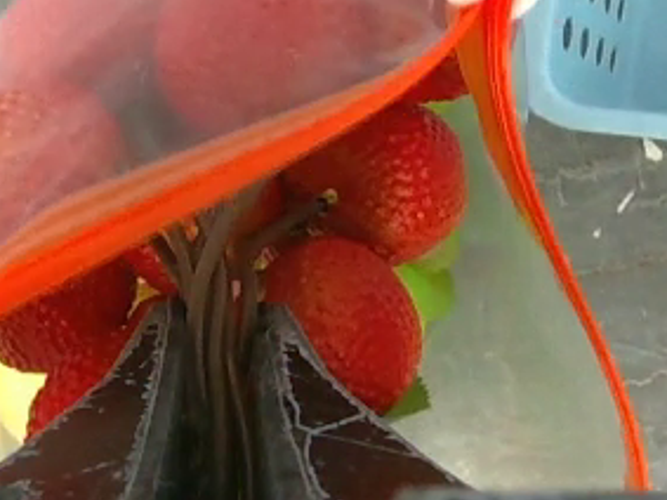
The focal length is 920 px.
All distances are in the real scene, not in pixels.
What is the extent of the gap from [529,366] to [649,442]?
0.042 metres

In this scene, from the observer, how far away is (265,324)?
5.26 inches

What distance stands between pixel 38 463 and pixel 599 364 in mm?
241

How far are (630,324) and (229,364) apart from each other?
19.8 cm

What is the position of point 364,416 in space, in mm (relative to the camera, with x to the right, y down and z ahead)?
(3, 17, 98)

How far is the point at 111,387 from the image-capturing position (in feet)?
0.340

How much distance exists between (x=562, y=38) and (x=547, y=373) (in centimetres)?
12.3

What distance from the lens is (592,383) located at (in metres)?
0.303

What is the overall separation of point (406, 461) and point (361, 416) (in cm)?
1.2

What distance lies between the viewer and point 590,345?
0.303 metres

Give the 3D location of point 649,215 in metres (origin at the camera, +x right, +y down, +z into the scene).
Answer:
(0.096, -0.011, 0.295)

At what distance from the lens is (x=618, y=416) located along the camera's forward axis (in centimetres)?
29.9

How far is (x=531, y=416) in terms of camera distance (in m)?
0.312

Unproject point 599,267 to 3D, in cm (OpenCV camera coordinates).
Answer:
(8.3, 0.5, 30.1)

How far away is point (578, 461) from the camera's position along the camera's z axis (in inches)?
12.05

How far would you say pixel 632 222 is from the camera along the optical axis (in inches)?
11.68

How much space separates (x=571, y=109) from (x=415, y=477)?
0.155m

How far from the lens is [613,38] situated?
0.267 m
